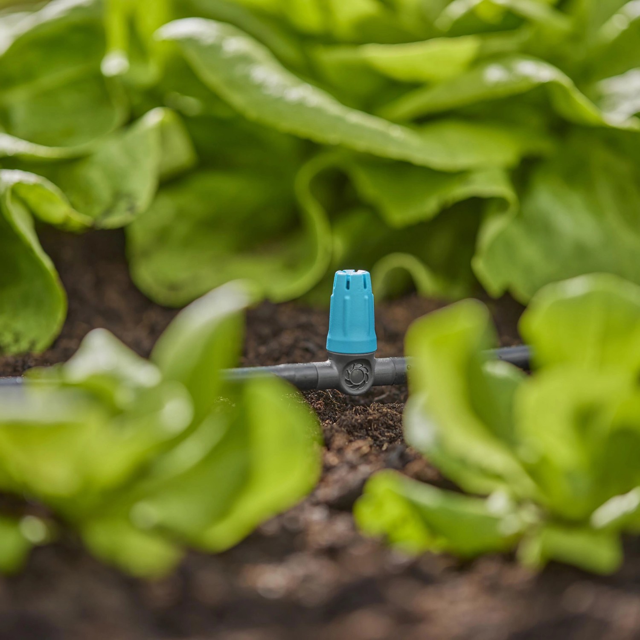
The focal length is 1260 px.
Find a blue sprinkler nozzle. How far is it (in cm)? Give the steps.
Location: (351, 314)
Edge pixels: (351, 353), (352, 269)
Span in pixels = √((352 − 351)² + (353 − 269)²) = 84 px
Real span ≈ 2.6 cm
Distance from the camera = focal length × real span ÷ span in pixels = 1260 × 2.6 ÷ 84 = 39.0 cm
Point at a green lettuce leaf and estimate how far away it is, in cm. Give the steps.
Location: (297, 97)
Edge pixels: (158, 33), (478, 164)
Span in pixels = √((478 − 158)² + (164 − 33)²) = 346 px
Real span ≈ 12.0 cm
Distance from the camera = focal length × real span ÷ span in pixels = 1260 × 12.0 ÷ 346 = 43.7 cm
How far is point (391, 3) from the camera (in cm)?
48.2
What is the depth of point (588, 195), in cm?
49.1
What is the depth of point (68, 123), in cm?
49.1
